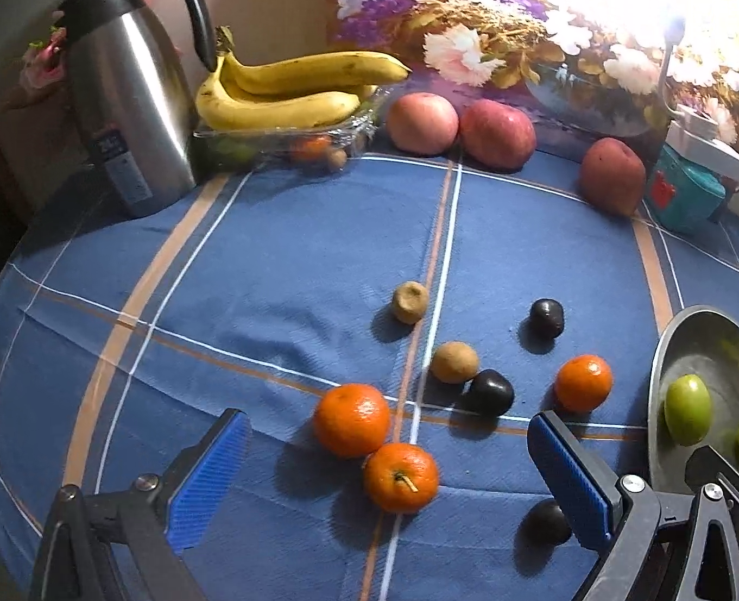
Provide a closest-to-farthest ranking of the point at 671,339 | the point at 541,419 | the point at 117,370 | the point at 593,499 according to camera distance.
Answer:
1. the point at 593,499
2. the point at 541,419
3. the point at 671,339
4. the point at 117,370

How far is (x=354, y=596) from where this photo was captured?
123 millimetres

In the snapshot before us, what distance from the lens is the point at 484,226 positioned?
0.848 ft

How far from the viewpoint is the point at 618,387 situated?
0.586 ft

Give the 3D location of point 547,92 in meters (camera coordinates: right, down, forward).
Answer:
(0.194, -0.236, 0.280)

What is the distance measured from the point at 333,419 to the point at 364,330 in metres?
0.07

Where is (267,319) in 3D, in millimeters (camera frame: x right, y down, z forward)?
(-69, 13, 218)

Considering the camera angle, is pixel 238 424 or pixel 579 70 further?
pixel 579 70

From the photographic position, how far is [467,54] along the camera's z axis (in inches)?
10.95

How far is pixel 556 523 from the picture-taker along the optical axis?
124mm

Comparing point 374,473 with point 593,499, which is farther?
point 374,473

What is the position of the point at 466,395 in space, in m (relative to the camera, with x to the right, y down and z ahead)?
(0.057, 0.056, 0.186)

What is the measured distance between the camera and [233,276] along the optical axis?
240mm

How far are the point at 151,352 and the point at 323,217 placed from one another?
0.17 meters

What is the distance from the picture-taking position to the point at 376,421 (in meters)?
0.15

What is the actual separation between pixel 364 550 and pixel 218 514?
0.09m

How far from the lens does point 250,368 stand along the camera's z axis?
19.9 cm

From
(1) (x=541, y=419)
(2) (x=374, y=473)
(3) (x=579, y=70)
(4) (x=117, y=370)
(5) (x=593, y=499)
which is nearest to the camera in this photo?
(5) (x=593, y=499)

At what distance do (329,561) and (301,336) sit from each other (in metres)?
0.14

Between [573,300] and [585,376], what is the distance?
8.2cm

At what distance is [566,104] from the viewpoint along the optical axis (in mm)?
282

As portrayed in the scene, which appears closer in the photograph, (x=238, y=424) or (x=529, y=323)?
(x=238, y=424)

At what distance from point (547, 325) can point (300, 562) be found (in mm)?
205
